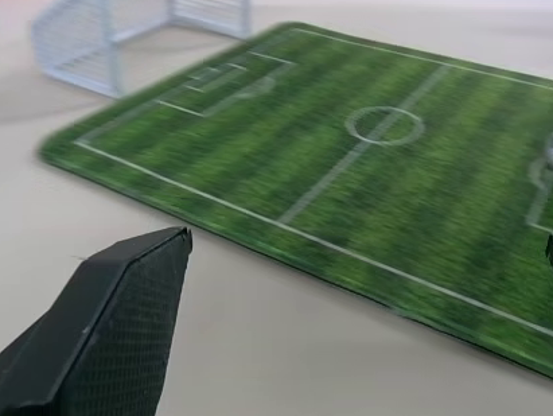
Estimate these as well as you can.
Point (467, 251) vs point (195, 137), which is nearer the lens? Point (467, 251)
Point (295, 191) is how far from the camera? About 199 millimetres
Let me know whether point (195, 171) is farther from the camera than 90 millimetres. Yes
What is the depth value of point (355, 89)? About 271 millimetres
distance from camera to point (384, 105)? About 256 millimetres
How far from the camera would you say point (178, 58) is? About 313 millimetres
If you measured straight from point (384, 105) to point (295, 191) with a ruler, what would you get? About 84 millimetres
